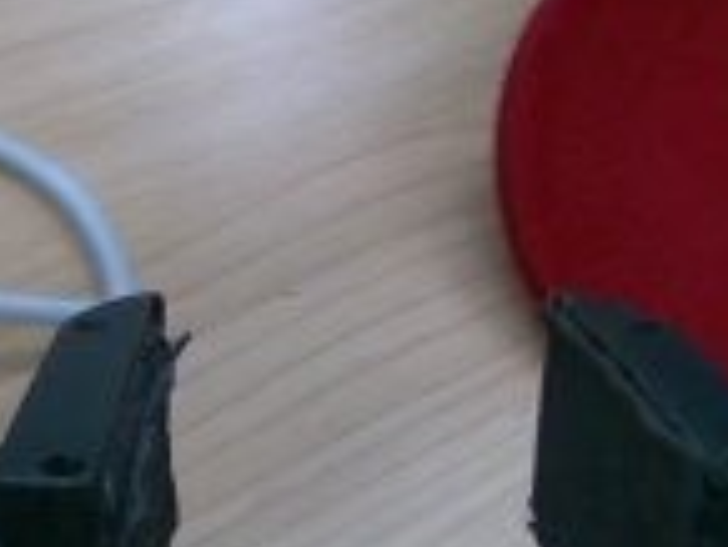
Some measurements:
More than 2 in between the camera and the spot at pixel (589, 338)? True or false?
true

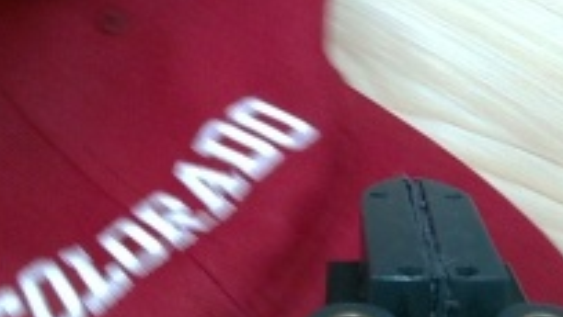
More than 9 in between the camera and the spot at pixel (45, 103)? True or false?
false

